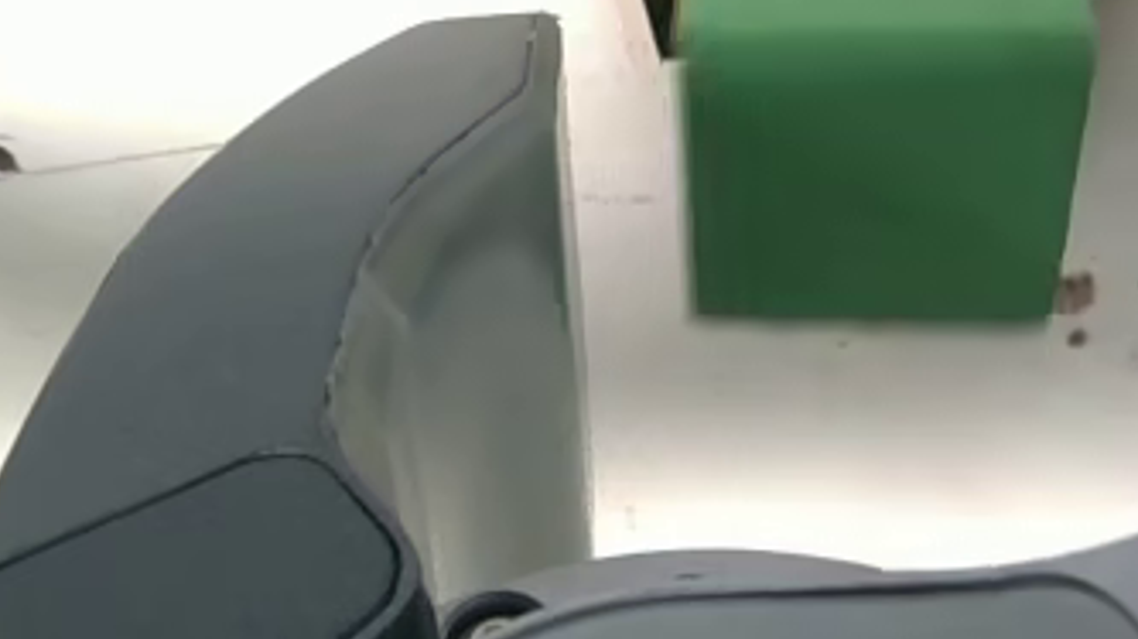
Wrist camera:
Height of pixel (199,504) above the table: 7.4 in.
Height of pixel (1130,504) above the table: 0.0 in.
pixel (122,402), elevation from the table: 7.1 in.
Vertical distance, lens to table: 9.1 in.
